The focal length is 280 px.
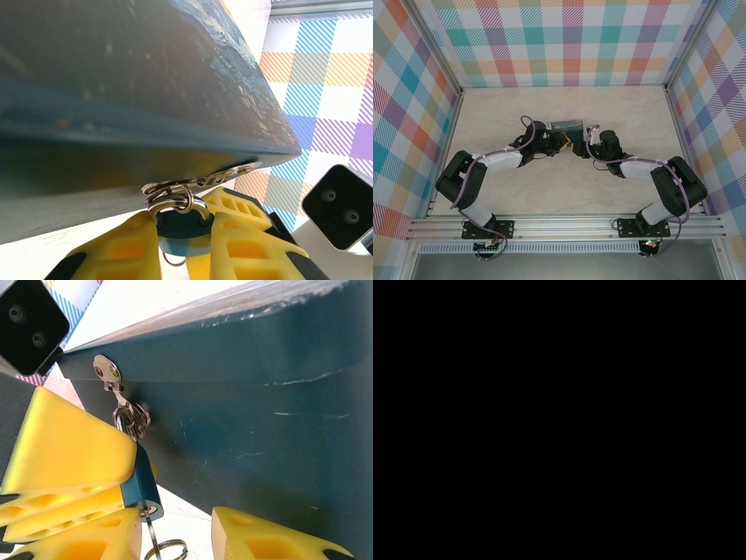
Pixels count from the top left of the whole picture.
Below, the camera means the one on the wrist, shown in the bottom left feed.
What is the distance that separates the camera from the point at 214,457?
95mm

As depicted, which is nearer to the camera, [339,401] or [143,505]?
[339,401]

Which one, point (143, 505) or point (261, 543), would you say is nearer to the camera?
point (261, 543)

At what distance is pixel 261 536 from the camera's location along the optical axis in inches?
2.83

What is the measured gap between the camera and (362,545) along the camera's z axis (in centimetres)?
8.0

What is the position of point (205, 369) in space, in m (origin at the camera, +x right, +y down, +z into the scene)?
(0.004, -0.012, 0.067)

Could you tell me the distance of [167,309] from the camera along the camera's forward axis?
1.256 ft

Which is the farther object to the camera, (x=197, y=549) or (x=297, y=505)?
(x=197, y=549)

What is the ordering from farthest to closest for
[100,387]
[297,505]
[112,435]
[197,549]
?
[197,549]
[100,387]
[112,435]
[297,505]

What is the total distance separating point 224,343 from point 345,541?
0.06 m

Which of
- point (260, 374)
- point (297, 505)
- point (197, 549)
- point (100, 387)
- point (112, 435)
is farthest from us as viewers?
point (197, 549)

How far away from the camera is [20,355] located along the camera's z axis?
0.14 metres

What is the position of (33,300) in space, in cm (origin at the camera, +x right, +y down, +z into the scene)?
(-7.9, -6.1, 13.8)

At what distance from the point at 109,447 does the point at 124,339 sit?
1.44 inches

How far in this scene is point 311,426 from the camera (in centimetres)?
6.1

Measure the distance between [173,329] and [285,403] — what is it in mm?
31

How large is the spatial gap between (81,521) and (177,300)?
1.101 ft

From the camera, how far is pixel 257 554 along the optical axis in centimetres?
7.3

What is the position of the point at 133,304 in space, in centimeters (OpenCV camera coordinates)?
(-9.0, -19.6, 46.5)

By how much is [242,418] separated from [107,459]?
47mm

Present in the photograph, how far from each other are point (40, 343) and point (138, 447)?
3.65 inches

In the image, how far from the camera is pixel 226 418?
79mm

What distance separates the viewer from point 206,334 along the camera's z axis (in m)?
0.06
